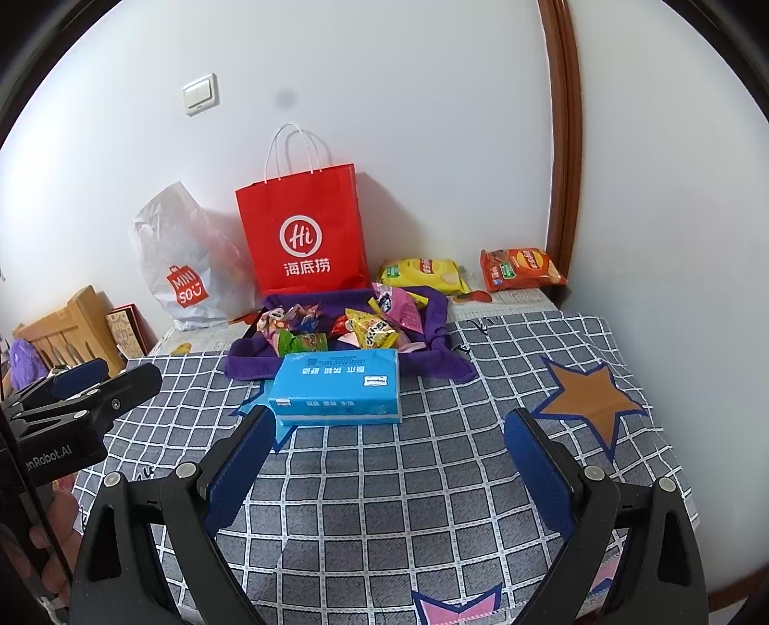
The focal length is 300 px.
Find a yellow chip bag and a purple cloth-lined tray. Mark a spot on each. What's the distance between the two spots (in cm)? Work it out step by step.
Yellow chip bag: at (425, 274), depth ≈ 60.4 cm
Purple cloth-lined tray: at (250, 363), depth ≈ 41.4 cm
Offset across the image ≈ 33.0 cm
Depth offset = 60.4 - 41.4 = 19.0 cm
Distance = √(offset across the image² + depth offset²) = √(33.0² + 19.0²) = 38.1 cm
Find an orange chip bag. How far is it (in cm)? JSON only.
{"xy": [521, 269], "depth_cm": 60.5}
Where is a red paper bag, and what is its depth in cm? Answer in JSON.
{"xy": [303, 231], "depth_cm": 52.4}
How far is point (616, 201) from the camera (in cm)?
41.4
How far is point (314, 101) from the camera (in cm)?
45.8
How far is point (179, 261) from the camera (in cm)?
47.5
